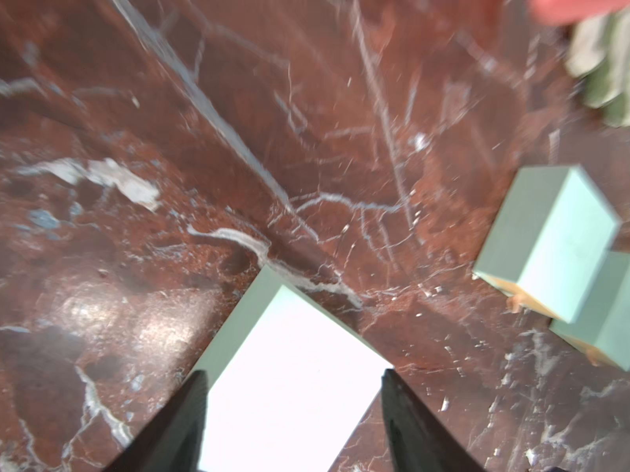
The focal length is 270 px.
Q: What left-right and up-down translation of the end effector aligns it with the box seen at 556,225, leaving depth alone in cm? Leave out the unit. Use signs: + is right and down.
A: (19.6, -0.6)
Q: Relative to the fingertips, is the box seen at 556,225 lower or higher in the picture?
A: higher
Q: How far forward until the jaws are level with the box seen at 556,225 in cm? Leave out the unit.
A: 11.6
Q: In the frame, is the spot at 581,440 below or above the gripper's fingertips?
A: below
